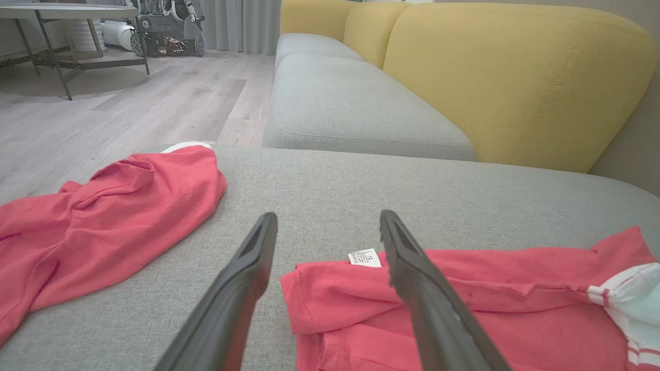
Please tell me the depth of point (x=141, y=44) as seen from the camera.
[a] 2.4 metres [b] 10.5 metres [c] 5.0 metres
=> [a] 2.4 metres
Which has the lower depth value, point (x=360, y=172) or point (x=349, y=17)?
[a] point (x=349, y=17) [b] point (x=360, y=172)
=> [b] point (x=360, y=172)
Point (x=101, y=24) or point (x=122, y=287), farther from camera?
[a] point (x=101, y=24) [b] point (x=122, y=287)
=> [a] point (x=101, y=24)
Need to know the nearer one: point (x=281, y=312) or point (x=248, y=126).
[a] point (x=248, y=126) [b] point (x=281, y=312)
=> [b] point (x=281, y=312)
